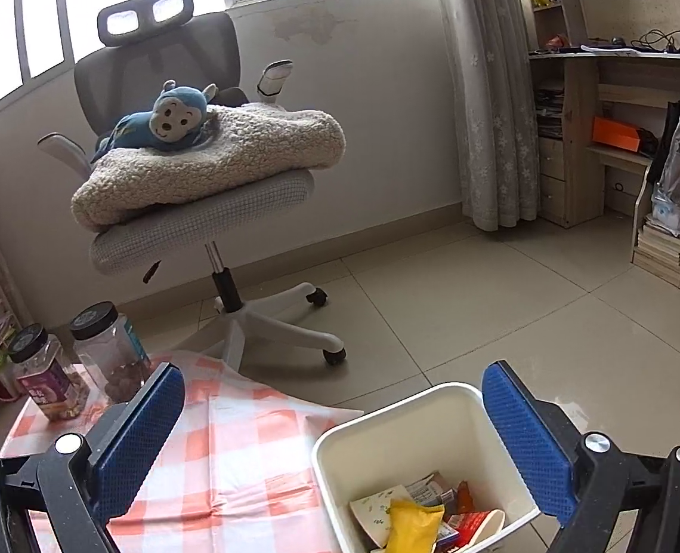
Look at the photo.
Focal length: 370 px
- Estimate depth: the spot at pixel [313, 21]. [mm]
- The depth is 1137 millimeters.
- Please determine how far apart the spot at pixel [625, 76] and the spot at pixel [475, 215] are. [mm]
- Around 915 millimeters, point to point.
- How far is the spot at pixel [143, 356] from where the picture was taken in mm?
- The camera is 588 millimeters from the spot at pixel [143, 356].
